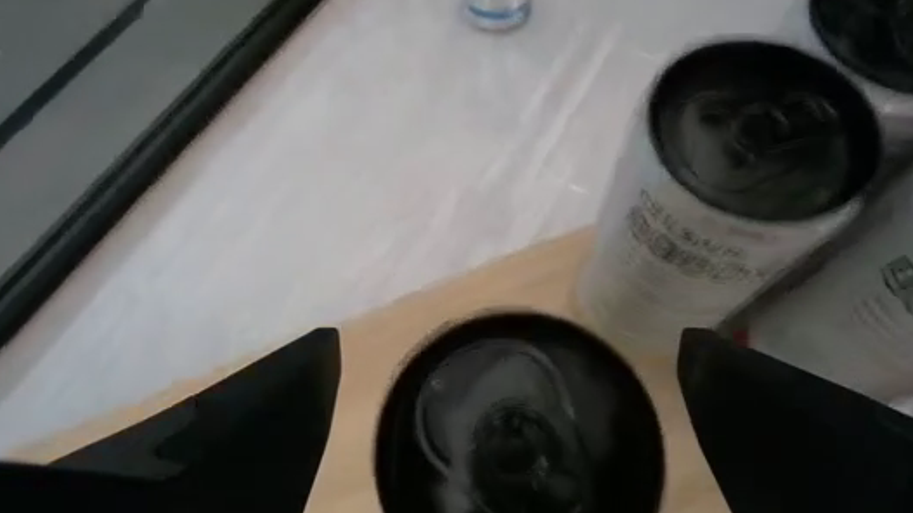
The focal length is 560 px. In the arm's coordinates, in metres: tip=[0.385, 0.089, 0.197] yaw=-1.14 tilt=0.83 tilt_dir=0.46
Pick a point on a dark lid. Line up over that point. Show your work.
Dark lid: pixel (905, 4)
Where the gripper would land: (488, 470)
Error right in the picture ≈ 0.111 m
Error up in the picture ≈ 0.092 m
Picture right, in the arm's axes = (cos(yaw), sin(yaw)) = (cos(-1.14), sin(-1.14)) = (0.418, -0.909)
Picture up, in the arm's axes = (-sin(yaw), cos(yaw)) = (0.909, 0.418)
Move = error right × picture right + error up × picture up = 0.111 × (0.418, -0.909) + 0.092 × (0.909, 0.418) = (0.130, -0.062) m
New position = tip + move = (0.385, 0.089) + (0.130, -0.062) = (0.515, 0.027) m
Length of the move = √(0.130² + (-0.062)²) = 0.144 m
Lined up already (within 0.02 m)? 0.144 ≥ 0.02, so no
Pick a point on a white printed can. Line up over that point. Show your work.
White printed can: pixel (889, 324)
Where the gripper would land: (488, 470)
Error right in the picture ≈ 0.106 m
Error up in the picture ≈ 0.018 m
Picture right, in the arm's axes = (cos(yaw), sin(yaw)) = (cos(-1.14), sin(-1.14)) = (0.418, -0.909)
Picture up, in the arm's axes = (-sin(yaw), cos(yaw)) = (0.909, 0.418)
Move = error right × picture right + error up × picture up = 0.106 × (0.418, -0.909) + 0.018 × (0.909, 0.418) = (0.061, -0.089) m
New position = tip + move = (0.385, 0.089) + (0.061, -0.089) = (0.446, 0.000) m
Length of the move = √(0.061² + (-0.089)²) = 0.108 m
Lined up already (within 0.02 m)? 0.108 ≥ 0.02, so no
